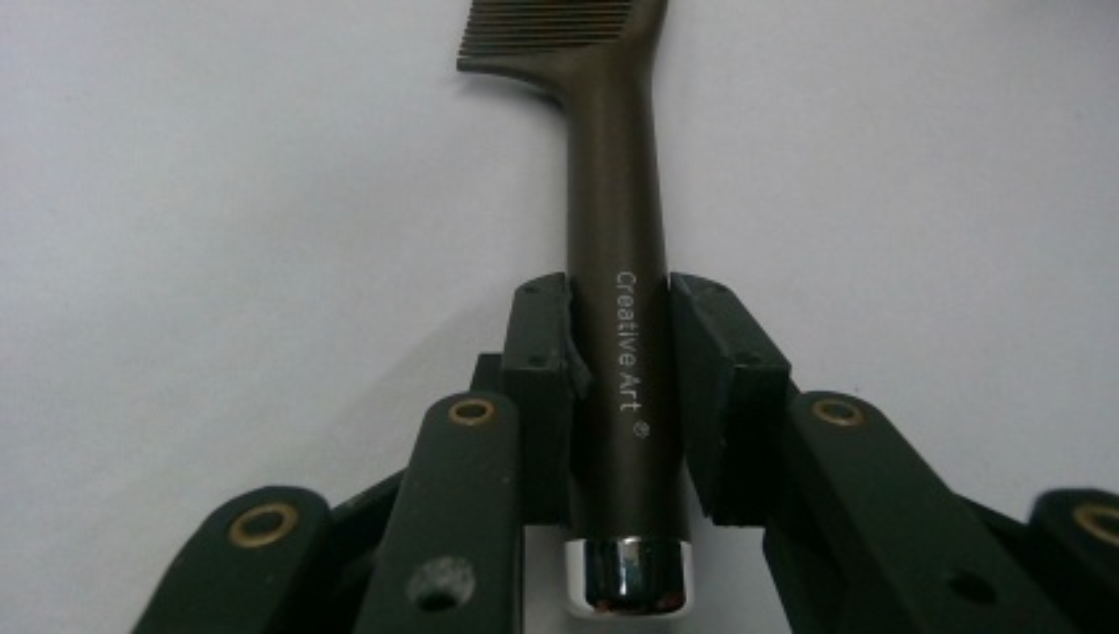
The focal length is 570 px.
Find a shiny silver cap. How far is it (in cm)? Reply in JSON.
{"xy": [626, 574], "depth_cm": 7.6}
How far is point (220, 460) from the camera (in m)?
0.100
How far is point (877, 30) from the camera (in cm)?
16.4
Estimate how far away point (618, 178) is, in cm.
10.1
